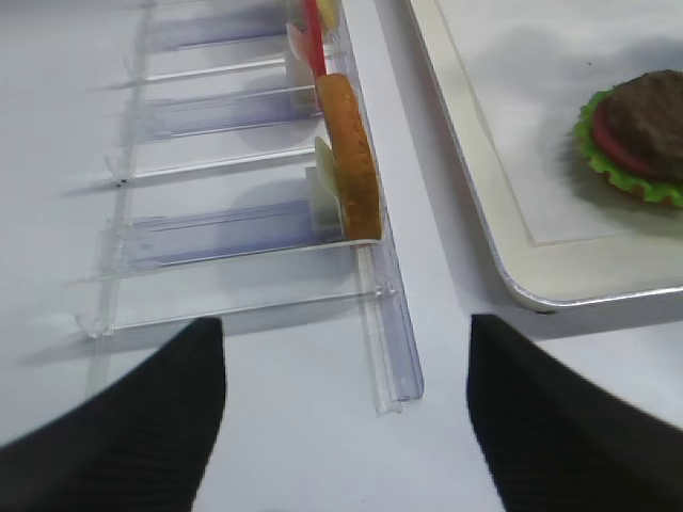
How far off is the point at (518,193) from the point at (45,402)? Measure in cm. 29.6
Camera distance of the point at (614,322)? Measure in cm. 28.0
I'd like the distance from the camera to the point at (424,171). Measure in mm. 353
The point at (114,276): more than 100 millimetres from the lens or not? Yes.
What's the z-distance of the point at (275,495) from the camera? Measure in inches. 9.7
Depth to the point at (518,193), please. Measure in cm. 32.8
